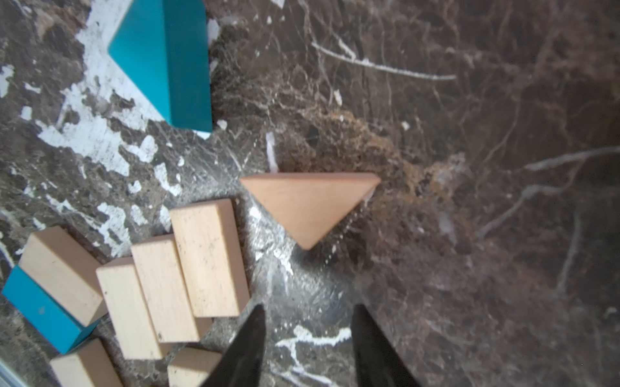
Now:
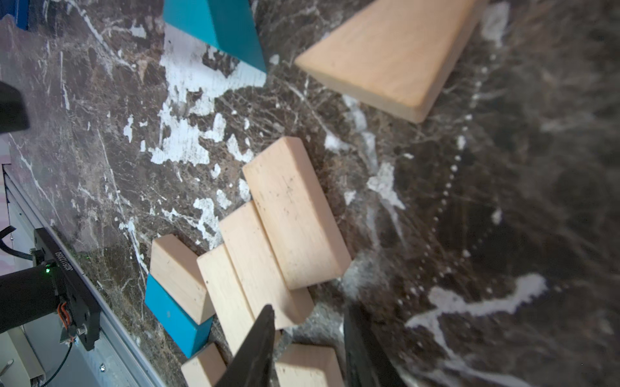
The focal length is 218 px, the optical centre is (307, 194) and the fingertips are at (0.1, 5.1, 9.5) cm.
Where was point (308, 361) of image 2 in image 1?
[198, 364]
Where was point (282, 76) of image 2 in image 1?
[226, 142]
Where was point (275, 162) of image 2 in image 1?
[203, 221]
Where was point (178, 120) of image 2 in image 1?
[93, 114]
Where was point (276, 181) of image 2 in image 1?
[201, 236]
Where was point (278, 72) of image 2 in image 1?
[223, 137]
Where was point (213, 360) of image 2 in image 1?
[97, 357]
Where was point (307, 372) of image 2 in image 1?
[196, 374]
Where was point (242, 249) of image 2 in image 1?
[154, 276]
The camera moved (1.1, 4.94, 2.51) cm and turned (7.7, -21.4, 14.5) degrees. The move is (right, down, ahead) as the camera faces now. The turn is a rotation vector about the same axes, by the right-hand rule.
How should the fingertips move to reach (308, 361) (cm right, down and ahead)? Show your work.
Same point in image 1: (198, 364)
Lens distortion: small
With the camera's turn undone = (198, 364) rotated by (-7.7, 21.4, -14.5) degrees = (329, 414)
Disparity in y = 414 − 361 = 53 px
Pixels from centre = 414 − 194 = 220 px
Depth = (focal length × move down − pixels from centre × move ahead) ÷ disparity = (218 × 4.94 − 220 × 2.51) ÷ 53 = (1076.92 − 552.2) ÷ 53 = 524.72 ÷ 53 = 9.9 cm
Right of the camera ≈ 0.0 cm
Down from the camera ≈ 7.2 cm
From the fingertips = (right, down, depth) − fingertips = (0.0, 7.2, 9.9) − (0.1, 5.1, 9.5) = (-0.1, 2.1, 0.4) cm
Would closing now pinch that exact spot? no
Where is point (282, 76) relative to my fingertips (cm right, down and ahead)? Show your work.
Same point in image 1: (226, 142)
Lens distortion: small
With the camera's turn undone = (226, 142) rotated by (-7.7, 21.4, -14.5) degrees = (305, 185)
Disparity in y = 185 − 76 = 109 px
Pixels from centre = 185 − 194 = -9 px
Depth = (focal length × move down − pixels from centre × move ahead) ÷ disparity = (218 × 4.94 − (-9) × 2.51) ÷ 109 = (1076.92 − (-22.59)) ÷ 109 = 1099.51 ÷ 109 = 10.1 cm
Right of the camera ≈ -1.2 cm
Down from the camera ≈ -5.1 cm
From the fingertips = (right, down, depth) − fingertips = (-1.2, -5.1, 10.1) − (0.1, 5.1, 9.5) = (-1.3, -10.2, 0.6) cm
Would closing now pinch that exact spot? no
